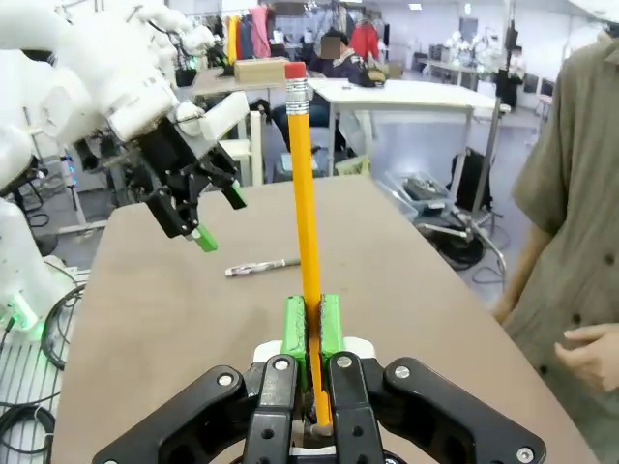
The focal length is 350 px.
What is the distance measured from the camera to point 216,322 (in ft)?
1.455

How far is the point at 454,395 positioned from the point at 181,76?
129.59 inches

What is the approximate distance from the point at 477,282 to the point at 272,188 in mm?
1442

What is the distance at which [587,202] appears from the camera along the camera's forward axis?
0.342 metres

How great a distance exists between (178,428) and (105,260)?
0.573 metres

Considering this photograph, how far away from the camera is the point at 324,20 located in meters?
4.518

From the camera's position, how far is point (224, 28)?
3.117m

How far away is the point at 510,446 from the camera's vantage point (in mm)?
62

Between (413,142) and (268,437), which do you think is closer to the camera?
(268,437)

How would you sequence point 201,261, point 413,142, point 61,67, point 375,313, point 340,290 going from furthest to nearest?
point 413,142 → point 201,261 → point 340,290 → point 375,313 → point 61,67

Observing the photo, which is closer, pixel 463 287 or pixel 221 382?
pixel 221 382

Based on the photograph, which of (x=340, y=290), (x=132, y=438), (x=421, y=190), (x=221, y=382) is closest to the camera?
(x=132, y=438)

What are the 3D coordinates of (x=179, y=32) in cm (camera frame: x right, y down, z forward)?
(-81.6, -129.0, 180.9)

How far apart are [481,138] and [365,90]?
225.0 centimetres

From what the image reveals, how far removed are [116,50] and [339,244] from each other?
44.5 centimetres

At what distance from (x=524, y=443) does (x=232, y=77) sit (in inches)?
100.44

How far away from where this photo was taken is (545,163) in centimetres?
41.5

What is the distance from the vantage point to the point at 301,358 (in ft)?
0.360

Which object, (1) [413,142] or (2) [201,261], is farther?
(1) [413,142]

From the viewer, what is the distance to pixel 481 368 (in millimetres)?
378

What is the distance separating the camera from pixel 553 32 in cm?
370.5

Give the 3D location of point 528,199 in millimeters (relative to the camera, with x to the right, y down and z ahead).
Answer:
(328, -61, 456)

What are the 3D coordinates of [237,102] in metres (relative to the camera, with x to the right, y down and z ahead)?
(-0.079, -0.147, 0.352)
